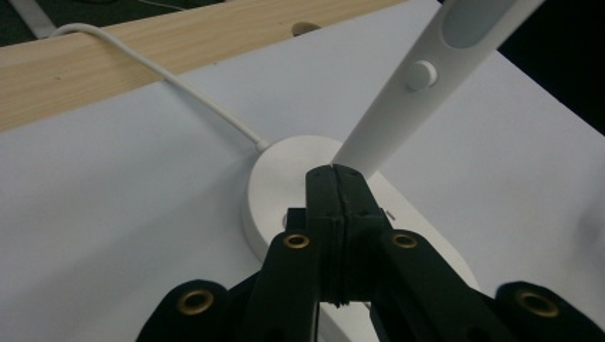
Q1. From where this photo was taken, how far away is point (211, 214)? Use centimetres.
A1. 20.3 cm

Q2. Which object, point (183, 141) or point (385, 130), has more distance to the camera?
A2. Point (183, 141)

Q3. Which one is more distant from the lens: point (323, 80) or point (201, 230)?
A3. Point (323, 80)

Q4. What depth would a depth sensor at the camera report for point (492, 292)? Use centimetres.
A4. 23.9 cm

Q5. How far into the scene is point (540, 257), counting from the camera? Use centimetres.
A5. 27.3 cm

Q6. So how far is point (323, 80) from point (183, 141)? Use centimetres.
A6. 14.8 cm

